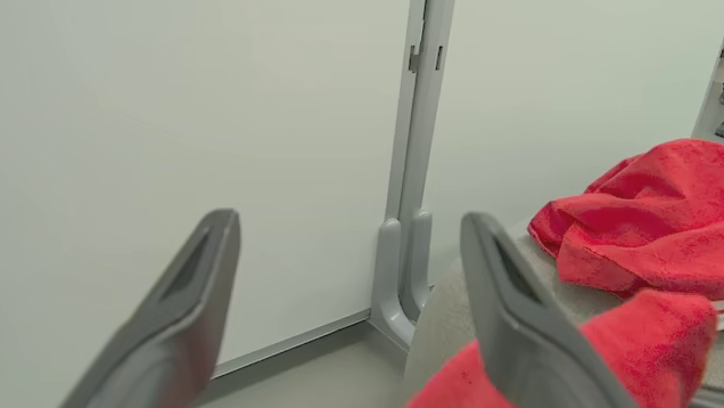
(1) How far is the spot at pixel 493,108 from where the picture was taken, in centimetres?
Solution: ~88.6 cm
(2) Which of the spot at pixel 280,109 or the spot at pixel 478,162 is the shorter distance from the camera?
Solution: the spot at pixel 280,109
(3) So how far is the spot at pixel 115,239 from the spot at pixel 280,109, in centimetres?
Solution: ~23.7 cm
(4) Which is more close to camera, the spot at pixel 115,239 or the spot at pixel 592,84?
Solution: the spot at pixel 115,239
